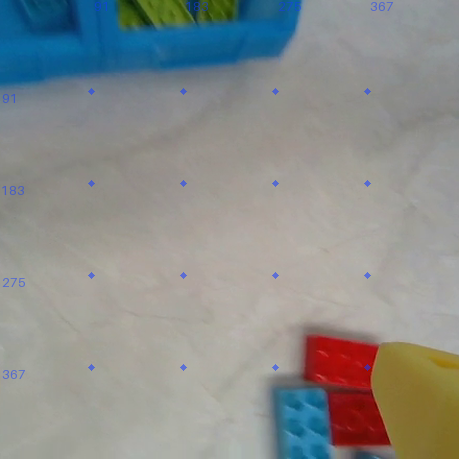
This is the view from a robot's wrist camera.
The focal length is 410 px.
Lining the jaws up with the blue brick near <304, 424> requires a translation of 3.1 inches right and 6.7 inches down.
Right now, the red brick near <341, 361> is 9.2 inches from the gripper tips.
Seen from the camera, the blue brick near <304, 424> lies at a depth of 10.4 inches.
